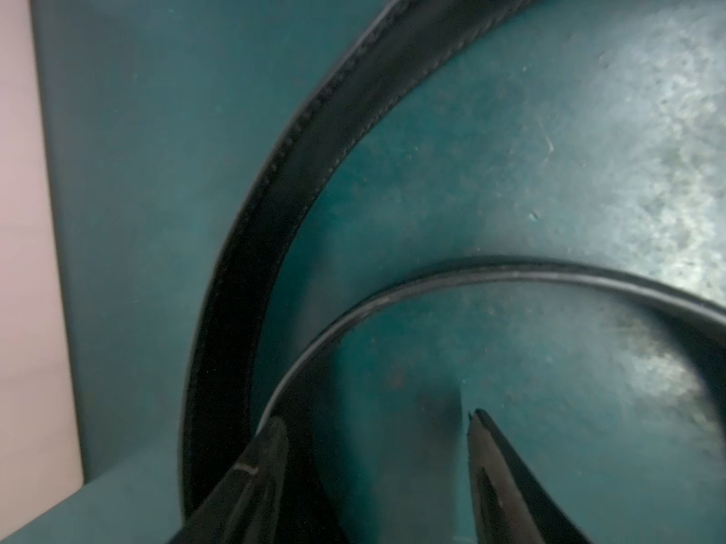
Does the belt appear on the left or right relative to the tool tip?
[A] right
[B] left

[B]

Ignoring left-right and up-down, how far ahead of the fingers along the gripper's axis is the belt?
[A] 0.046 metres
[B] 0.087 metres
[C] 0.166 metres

[A]

